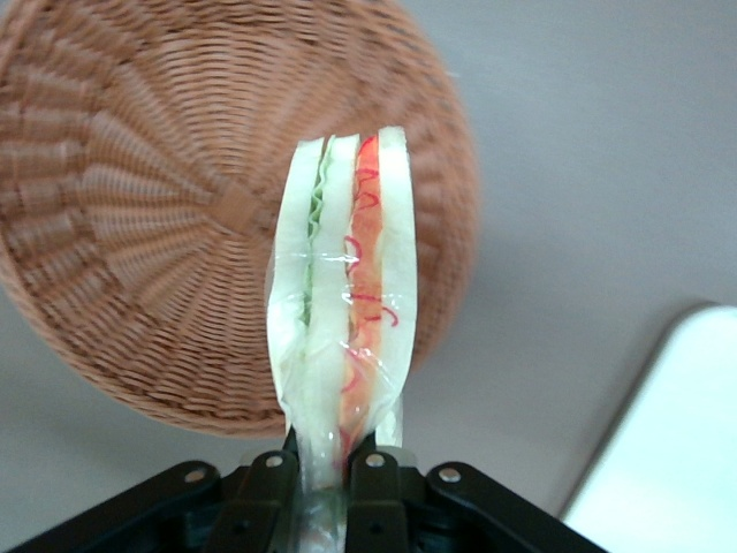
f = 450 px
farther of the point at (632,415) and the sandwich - The point at (632,415)
